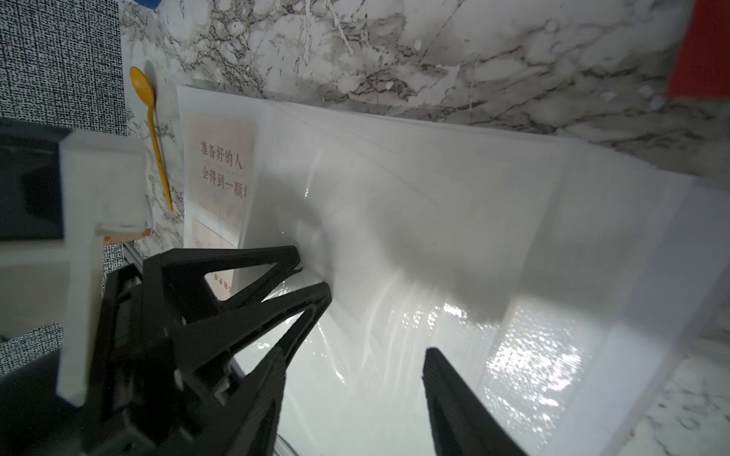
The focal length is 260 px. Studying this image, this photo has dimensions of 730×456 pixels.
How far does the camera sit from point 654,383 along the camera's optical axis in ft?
0.332

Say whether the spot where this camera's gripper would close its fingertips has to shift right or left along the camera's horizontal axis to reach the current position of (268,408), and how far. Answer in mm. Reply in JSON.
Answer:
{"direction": "left", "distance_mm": 28}

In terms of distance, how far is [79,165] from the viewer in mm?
77

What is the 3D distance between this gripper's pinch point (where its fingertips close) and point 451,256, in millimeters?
71

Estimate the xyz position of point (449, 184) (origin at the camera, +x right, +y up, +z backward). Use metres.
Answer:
(0.049, 0.018, -0.133)

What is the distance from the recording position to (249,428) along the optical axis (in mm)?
68

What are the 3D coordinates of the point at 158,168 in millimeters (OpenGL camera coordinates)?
(-273, 68, -354)

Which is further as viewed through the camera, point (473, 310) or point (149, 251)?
point (149, 251)

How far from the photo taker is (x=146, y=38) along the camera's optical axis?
33.7 cm

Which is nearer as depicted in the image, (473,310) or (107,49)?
(473,310)

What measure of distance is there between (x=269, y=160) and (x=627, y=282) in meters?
0.216

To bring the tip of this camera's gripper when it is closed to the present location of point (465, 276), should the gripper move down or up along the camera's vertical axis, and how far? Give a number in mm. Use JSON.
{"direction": "up", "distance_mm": 24}

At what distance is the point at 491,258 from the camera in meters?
0.124

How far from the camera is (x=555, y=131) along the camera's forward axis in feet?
0.363

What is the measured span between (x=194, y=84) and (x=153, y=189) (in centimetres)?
20.0

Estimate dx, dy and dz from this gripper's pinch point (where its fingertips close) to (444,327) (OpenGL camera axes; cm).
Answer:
(4.9, -0.4, -4.7)

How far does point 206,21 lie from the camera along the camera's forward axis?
25.3 centimetres

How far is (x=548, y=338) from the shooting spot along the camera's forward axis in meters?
0.117

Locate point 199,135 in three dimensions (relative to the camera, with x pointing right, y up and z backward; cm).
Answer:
(-16.5, 8.4, -27.0)

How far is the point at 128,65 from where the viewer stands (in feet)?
1.267

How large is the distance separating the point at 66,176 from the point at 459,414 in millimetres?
128

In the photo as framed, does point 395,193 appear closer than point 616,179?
No

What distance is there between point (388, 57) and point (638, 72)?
109mm

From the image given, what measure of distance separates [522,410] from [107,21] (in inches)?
27.51

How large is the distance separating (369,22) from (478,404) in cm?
18.1

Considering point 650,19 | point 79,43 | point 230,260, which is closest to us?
point 650,19

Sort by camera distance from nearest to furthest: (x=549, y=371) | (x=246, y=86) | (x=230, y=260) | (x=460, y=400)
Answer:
(x=460, y=400) < (x=549, y=371) < (x=230, y=260) < (x=246, y=86)
